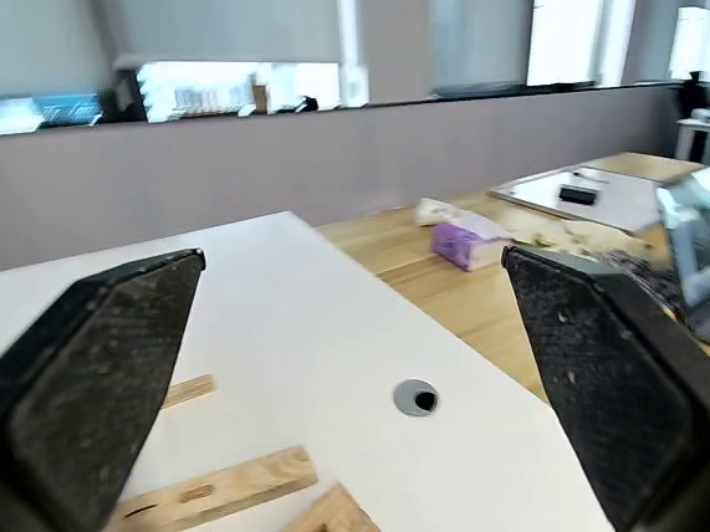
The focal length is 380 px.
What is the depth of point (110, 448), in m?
0.065
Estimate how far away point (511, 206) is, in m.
1.066
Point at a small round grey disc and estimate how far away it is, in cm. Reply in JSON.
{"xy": [417, 398], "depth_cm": 46.5}
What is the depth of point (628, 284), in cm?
6.6
